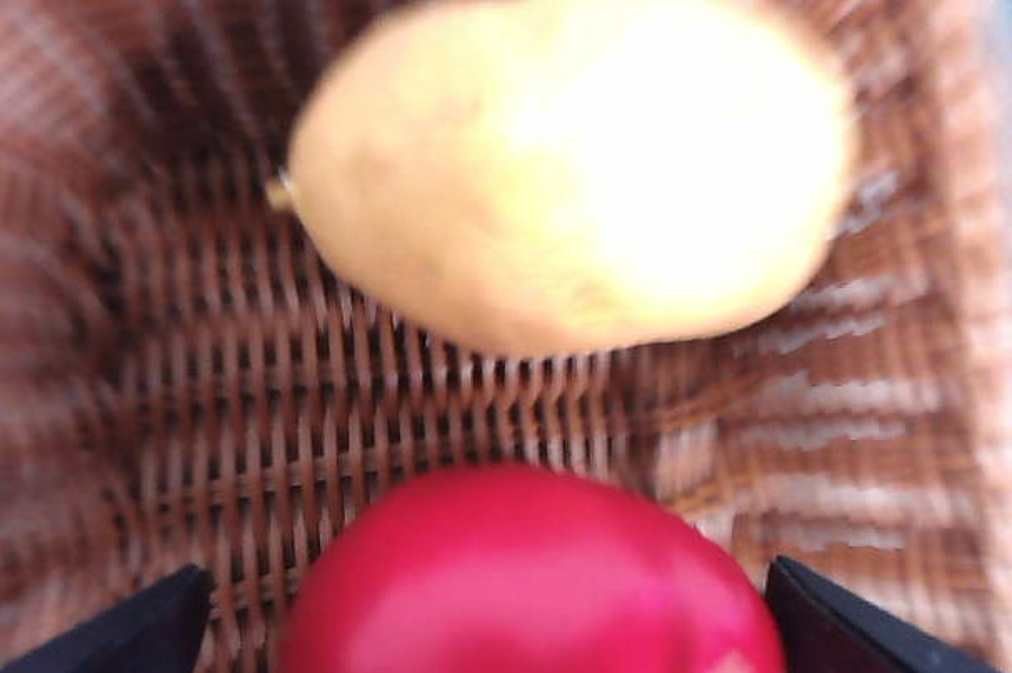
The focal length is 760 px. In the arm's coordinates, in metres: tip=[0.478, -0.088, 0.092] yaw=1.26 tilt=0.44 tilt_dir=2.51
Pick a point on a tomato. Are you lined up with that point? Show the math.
Tomato: at (529, 640)
Going straight down, the gripper lands at: (497, 582)
Gap right in the image: about -0.001 m
Gap up in the image: about -0.001 m
Image right, in the arm's axes = (cos(yaw), sin(yaw)) = (cos(1.26), sin(1.26)) = (0.306, 0.952)
Image up, in the arm's axes = (-sin(yaw), cos(yaw)) = (-0.952, 0.306)
Move = gap right * image right + gap up * image up = -0.001 * (0.306, 0.952) + (-0.001) * (-0.952, 0.306) = (0.001, -0.001) m
New position = tip + move = (0.478, -0.088) + (0.001, -0.001) = (0.479, -0.089) m
Length of the move = sqrt(0.001^2 + (-0.001)^2) = 0.001 m
Lined up (within 0.02 m)? 0.001 < 0.02, so yes
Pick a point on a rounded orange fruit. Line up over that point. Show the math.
Rounded orange fruit: at (571, 167)
Going straight down, the gripper lands at: (497, 582)
Gap right in the image: about 0.008 m
Gap up in the image: about 0.063 m
Image right, in the arm's axes = (cos(yaw), sin(yaw)) = (cos(1.26), sin(1.26)) = (0.306, 0.952)
Image up, in the arm's axes = (-sin(yaw), cos(yaw)) = (-0.952, 0.306)
Move = gap right * image right + gap up * image up = 0.008 * (0.306, 0.952) + 0.063 * (-0.952, 0.306) = (-0.058, 0.027) m
New position = tip + move = (0.478, -0.088) + (-0.058, 0.027) = (0.420, -0.061) m
Length of the move = sqrt((-0.058)^2 + 0.027^2) = 0.064 m
Lined up already (within 0.02 m)? 0.064 >= 0.02, so no
